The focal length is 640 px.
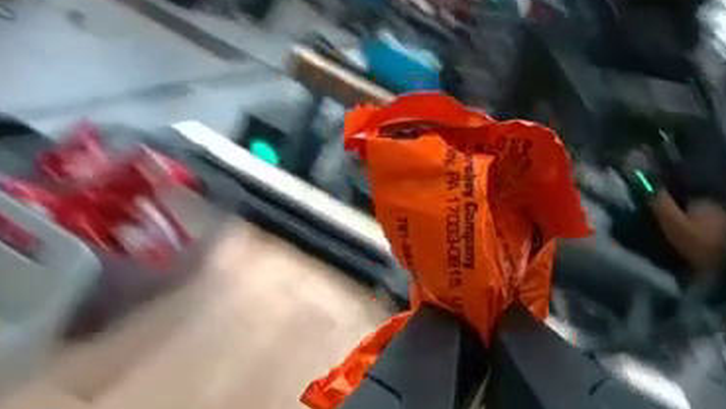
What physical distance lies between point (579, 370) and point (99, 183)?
0.461m

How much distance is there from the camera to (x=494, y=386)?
8.5cm

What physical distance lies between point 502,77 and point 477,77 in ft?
0.051

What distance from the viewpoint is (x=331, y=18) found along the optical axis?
201.37 inches

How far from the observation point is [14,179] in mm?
471

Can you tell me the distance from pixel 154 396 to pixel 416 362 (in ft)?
1.329

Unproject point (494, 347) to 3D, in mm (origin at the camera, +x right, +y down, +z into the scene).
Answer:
(18, 20, 86)

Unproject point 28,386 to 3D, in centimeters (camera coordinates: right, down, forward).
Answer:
(-20.5, 11.2, 40.4)

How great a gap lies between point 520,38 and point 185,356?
0.341m

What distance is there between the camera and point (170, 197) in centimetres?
56.6

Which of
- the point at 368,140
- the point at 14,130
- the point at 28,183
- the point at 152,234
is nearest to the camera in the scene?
the point at 368,140

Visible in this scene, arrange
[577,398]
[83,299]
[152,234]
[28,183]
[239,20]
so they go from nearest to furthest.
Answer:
[577,398], [83,299], [28,183], [152,234], [239,20]

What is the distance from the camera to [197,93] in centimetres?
388.6

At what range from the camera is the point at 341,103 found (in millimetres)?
1777

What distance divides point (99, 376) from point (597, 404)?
16.89 inches

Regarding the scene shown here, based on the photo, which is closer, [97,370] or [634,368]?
[97,370]

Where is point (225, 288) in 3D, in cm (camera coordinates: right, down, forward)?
(-12.4, 7.7, 59.1)

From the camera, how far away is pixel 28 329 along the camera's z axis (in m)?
0.369

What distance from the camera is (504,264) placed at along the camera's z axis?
0.322 ft

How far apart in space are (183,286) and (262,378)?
0.368 feet

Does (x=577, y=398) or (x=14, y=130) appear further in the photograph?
(x=14, y=130)

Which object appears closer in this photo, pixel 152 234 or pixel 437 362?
pixel 437 362

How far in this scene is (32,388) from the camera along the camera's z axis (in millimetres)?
404
